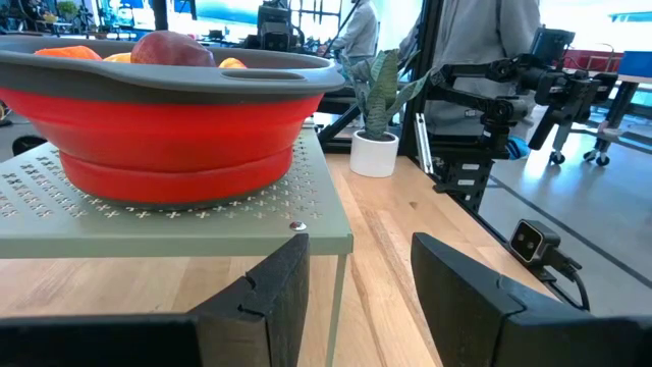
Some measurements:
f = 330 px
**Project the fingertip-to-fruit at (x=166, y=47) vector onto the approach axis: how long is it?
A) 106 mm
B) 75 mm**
A

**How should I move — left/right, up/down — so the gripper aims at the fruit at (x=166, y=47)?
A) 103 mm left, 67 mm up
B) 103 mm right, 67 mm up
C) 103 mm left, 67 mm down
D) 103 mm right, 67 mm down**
A

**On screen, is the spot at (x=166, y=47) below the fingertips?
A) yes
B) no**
B

